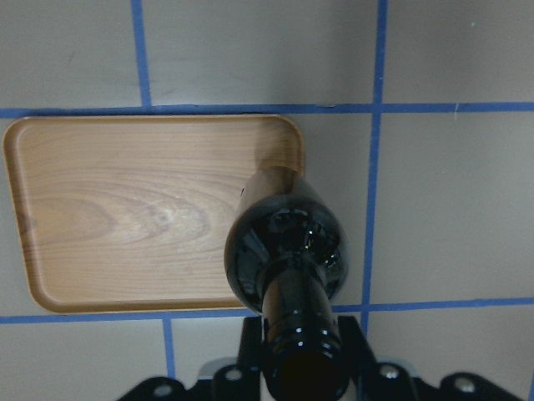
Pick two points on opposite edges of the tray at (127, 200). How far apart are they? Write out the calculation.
Actual size ≈ 22.4 cm
Opposite edges: (152, 116), (156, 309)
Size in pixels = sqrt((156 - 152)^2 + (309 - 116)^2) = 193 px
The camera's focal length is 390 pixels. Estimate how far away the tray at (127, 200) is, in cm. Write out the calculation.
Distance = focal length * actual size / size in pixels = 390 * 22.4 / 193 = 45.3 cm
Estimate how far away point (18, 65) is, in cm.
38.1
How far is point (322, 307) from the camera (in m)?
0.154
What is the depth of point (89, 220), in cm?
42.4
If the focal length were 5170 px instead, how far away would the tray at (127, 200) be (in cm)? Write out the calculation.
Distance = focal length * actual size / size in pixels = 5170 * 22.4 / 193 = 600.0 cm
